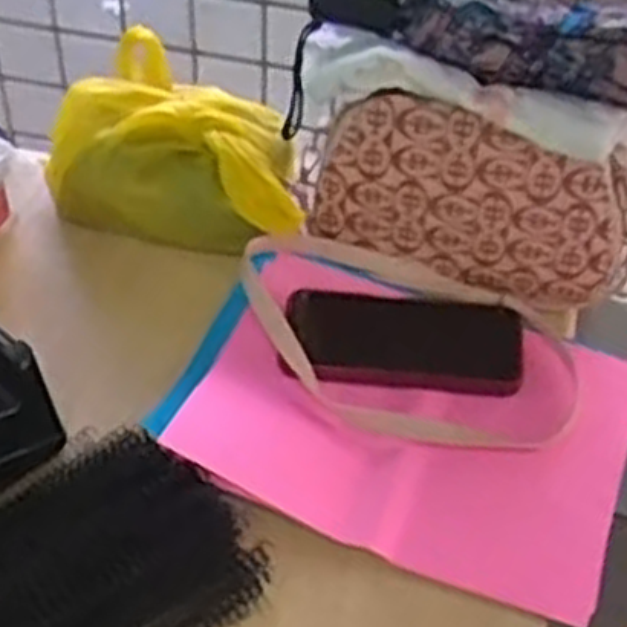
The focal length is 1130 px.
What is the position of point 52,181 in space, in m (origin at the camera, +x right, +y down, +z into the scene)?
(-0.204, -0.103, 0.890)

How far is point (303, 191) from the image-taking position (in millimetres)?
881

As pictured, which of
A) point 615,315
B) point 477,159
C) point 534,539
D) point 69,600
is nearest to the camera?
point 69,600

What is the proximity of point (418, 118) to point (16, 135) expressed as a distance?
0.41m

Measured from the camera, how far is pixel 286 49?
0.88m

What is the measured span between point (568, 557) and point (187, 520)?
0.24m

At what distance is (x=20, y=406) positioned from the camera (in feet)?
2.28

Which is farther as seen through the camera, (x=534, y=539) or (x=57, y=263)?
(x=57, y=263)

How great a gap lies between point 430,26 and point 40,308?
13.52 inches

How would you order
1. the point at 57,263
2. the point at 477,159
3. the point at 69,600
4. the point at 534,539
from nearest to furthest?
1. the point at 69,600
2. the point at 534,539
3. the point at 477,159
4. the point at 57,263

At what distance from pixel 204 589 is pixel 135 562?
0.142ft

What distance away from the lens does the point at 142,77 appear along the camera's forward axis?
0.89 metres

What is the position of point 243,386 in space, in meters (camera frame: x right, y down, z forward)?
(-0.047, 0.049, 0.758)

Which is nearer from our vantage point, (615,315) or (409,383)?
(409,383)

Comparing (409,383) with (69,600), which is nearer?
(69,600)

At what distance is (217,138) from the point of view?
32.50 inches

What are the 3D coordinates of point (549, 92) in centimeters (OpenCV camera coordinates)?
(15.9, -14.9, 76.1)

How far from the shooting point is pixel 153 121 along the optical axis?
32.56 inches

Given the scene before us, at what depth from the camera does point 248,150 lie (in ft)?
2.69

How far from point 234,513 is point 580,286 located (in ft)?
1.07

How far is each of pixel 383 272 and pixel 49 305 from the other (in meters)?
0.25

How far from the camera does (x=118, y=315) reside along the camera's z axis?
2.749ft

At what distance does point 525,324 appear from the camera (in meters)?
0.83
